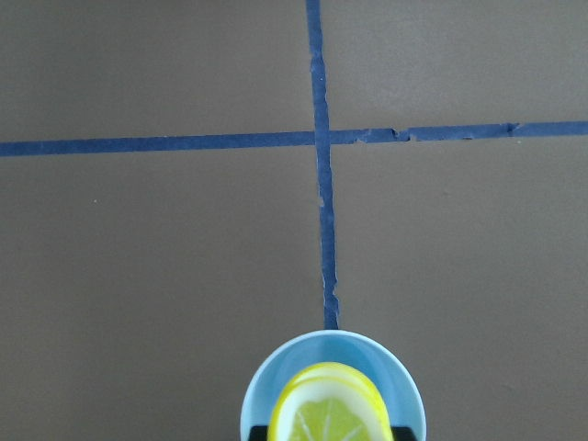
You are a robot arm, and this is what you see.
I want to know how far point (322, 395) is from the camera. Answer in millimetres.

roughly 146 millimetres

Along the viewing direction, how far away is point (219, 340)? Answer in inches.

roughly 10.4 inches

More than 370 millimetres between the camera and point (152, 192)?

no

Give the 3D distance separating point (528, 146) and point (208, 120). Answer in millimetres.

roughly 216 millimetres

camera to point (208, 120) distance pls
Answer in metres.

roughly 0.286 metres

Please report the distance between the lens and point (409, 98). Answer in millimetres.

roughly 289 millimetres

